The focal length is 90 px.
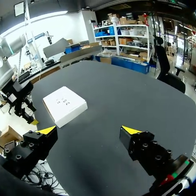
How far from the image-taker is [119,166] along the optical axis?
0.551ft

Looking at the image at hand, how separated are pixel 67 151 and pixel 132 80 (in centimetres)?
47.6

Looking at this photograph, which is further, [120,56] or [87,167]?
[120,56]

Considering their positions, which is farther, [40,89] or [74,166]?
[40,89]

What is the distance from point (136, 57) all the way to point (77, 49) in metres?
1.82

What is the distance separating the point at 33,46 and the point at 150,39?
2.99 metres

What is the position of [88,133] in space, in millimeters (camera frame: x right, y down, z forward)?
(-29, 114, 260)

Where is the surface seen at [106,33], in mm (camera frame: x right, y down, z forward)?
(400, -2528, 2697)

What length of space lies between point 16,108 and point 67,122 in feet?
0.64

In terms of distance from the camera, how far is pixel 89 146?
0.22 meters

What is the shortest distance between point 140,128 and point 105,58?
2224mm

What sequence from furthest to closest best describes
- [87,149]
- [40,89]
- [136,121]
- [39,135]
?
[40,89], [136,121], [87,149], [39,135]

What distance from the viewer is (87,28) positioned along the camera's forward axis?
9.308 ft

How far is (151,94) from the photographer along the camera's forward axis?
0.36m

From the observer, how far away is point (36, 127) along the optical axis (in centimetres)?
113.9

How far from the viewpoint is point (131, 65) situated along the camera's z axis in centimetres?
225.2

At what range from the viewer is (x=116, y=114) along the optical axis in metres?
0.31

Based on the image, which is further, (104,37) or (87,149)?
(104,37)

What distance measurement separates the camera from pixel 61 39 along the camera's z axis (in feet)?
8.43

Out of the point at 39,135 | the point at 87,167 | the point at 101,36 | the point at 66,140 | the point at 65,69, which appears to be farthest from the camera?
the point at 101,36

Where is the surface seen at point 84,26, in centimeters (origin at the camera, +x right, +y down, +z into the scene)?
(-47.4, -310.5, 270.5)

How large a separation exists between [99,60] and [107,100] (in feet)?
8.93

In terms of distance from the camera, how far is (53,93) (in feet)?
1.28
